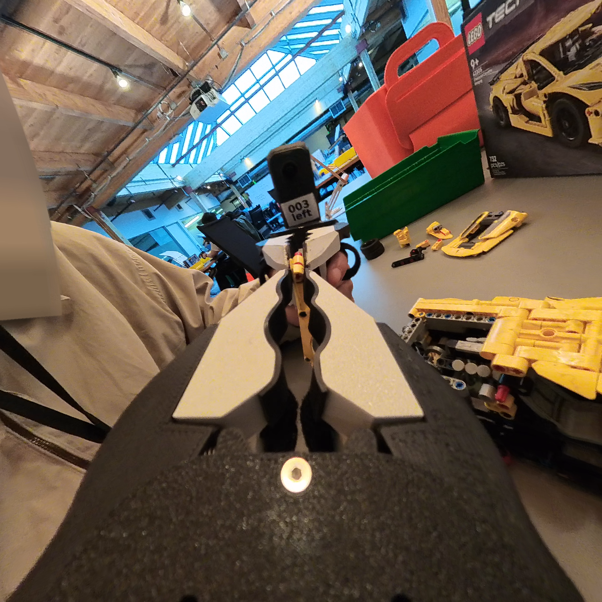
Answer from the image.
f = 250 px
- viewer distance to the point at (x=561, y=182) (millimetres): 371
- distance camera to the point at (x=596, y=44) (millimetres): 272
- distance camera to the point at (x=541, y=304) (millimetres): 155
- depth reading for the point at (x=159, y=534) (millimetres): 42
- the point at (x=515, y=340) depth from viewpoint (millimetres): 146
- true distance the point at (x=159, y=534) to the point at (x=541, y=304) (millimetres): 208
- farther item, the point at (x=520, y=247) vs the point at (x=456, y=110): point at (x=456, y=110)
